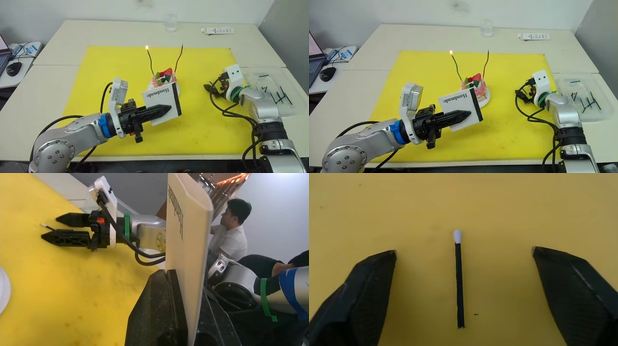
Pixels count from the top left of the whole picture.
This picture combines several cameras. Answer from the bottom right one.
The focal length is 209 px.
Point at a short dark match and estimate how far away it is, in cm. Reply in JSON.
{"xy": [458, 282], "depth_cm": 9.7}
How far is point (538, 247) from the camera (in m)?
0.100
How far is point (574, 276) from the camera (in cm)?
7.0
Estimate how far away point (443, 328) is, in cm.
9.0
